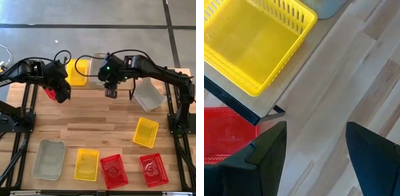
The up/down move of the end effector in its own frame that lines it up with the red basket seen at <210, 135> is 5.9 inches down.
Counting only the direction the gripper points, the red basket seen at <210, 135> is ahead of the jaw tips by 9.3 inches.
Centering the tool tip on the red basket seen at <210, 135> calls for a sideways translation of 8.5 inches to the left.
